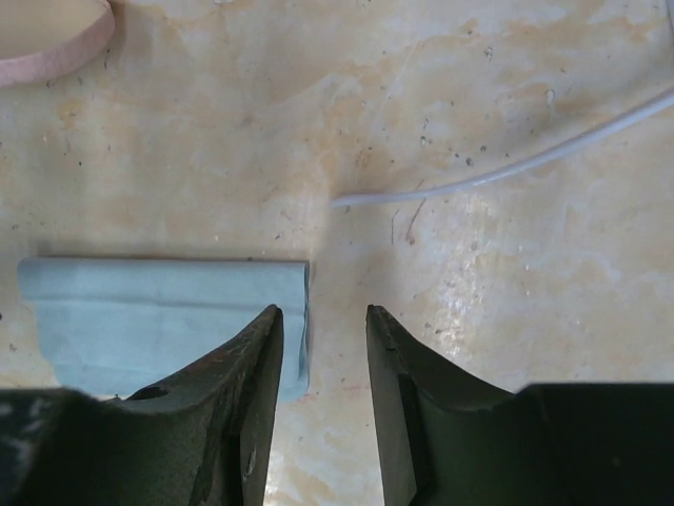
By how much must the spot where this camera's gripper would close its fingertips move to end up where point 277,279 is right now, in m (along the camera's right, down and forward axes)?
(-0.023, -0.009, 0.040)

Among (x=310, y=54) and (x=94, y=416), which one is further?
(x=310, y=54)

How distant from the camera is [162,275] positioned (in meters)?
0.194

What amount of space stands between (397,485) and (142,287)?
0.157 meters

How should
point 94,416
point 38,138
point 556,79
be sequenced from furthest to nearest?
1. point 38,138
2. point 556,79
3. point 94,416

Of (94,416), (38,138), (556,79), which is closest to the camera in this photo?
(94,416)

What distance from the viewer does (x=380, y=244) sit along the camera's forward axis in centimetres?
18.2

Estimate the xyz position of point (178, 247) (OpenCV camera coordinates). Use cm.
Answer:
(-7.4, -0.4, 19.2)

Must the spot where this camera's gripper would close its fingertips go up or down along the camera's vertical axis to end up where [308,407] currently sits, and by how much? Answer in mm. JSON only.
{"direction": "down", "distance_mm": 54}

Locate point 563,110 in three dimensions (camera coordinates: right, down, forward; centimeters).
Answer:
(9.1, -5.9, 16.4)

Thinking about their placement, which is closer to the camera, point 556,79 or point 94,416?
point 94,416

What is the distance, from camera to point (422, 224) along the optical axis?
0.587 ft

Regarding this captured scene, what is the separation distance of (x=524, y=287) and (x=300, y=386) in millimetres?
113

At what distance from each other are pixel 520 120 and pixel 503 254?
2.19 inches

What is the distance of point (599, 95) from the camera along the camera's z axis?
162 mm

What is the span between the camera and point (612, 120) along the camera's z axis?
16.3 centimetres

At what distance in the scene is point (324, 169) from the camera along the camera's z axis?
0.584 feet

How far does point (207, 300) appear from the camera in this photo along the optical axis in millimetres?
195

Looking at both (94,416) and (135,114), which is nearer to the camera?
(94,416)

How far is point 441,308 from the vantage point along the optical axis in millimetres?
186

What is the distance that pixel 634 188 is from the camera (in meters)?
0.167

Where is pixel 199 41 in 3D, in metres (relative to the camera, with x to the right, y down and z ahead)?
(-0.058, -0.090, 0.172)

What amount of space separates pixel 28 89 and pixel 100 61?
0.122 feet

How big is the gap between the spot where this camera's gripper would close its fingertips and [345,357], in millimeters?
55

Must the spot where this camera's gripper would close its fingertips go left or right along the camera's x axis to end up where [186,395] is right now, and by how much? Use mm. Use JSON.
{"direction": "left", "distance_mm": 22}

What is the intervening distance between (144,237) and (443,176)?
0.139m

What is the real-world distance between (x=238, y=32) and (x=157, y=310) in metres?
0.131
